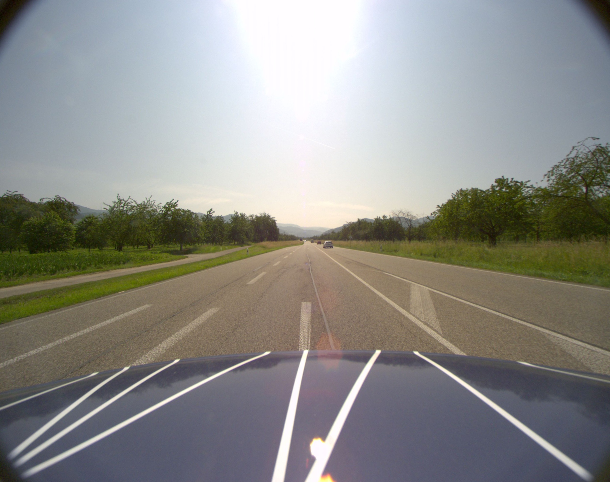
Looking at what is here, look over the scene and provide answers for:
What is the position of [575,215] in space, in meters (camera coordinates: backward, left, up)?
(-21.71, -27.31, 2.82)

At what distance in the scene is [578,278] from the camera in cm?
801

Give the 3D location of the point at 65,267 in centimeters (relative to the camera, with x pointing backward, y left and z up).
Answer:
(-1473, 1653, -168)

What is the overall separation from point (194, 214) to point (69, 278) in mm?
25311

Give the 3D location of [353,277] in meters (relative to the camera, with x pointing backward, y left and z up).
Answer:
(-9.45, -2.07, -1.51)

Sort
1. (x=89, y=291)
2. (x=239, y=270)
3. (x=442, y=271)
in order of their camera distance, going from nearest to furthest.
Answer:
1. (x=89, y=291)
2. (x=442, y=271)
3. (x=239, y=270)

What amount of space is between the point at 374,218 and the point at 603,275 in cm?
5707

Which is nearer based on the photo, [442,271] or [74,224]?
[442,271]

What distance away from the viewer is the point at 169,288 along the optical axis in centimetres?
815

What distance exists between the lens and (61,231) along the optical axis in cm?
3109

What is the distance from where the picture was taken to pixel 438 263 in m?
13.4

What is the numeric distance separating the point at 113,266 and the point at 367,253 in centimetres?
2322

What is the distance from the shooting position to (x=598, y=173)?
642 inches

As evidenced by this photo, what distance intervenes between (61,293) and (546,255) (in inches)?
861

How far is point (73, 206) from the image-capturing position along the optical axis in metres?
40.7

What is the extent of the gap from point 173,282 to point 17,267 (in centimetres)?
1381

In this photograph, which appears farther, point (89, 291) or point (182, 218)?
point (182, 218)

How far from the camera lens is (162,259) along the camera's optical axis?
23393mm

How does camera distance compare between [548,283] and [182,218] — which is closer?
[548,283]

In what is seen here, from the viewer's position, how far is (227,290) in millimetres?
7601

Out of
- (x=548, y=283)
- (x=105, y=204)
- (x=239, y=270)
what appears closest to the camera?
(x=548, y=283)

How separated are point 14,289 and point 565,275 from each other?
79.7 feet

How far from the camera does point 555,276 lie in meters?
7.98
